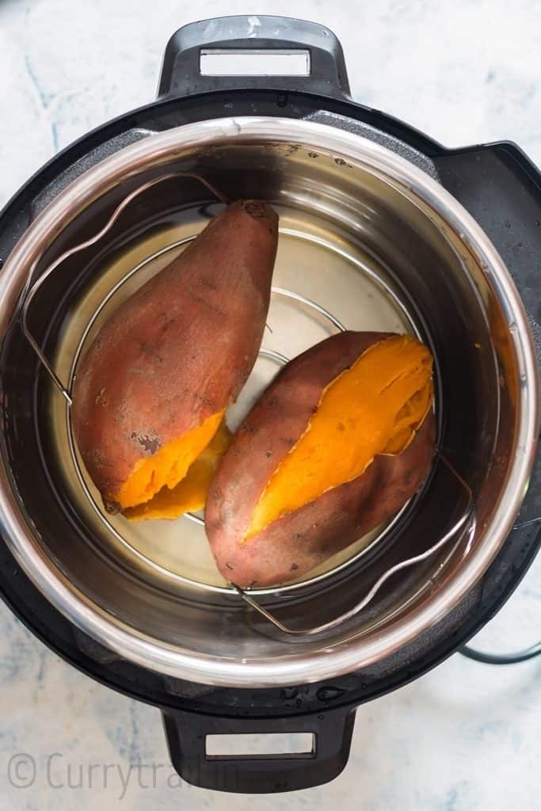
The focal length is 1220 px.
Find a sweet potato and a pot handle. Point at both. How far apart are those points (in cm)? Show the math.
Sweet potato: at (174, 359), depth ≈ 51.3 cm
Pot handle: at (262, 53), depth ≈ 50.8 cm
Difference in the image plane ≈ 13.3 cm
Depth difference = 51.3 - 50.8 = 0.5 cm
Straight-line distance = √(difference in the image plane² + depth difference²) = √(13.3² + 0.5²) = 13.3 cm
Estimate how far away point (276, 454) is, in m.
0.517
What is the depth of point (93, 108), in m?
0.613
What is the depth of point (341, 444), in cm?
51.5
